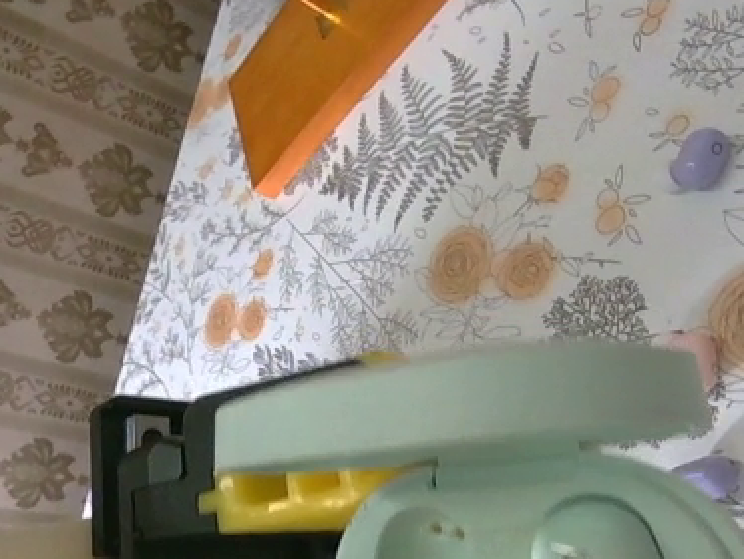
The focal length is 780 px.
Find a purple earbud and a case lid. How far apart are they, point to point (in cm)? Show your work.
Purple earbud: pixel (701, 166), depth ~ 28.0 cm
Case lid: pixel (456, 406), depth ~ 7.4 cm
Difference in the image plane ~ 15.6 cm
Depth difference = 28.0 - 7.4 = 20.6 cm
Distance = sqrt(difference in the image plane**2 + depth difference**2) = sqrt(15.6**2 + 20.6**2) = 25.8 cm
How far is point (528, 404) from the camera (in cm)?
7.2
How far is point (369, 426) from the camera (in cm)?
7.8
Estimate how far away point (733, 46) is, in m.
0.29
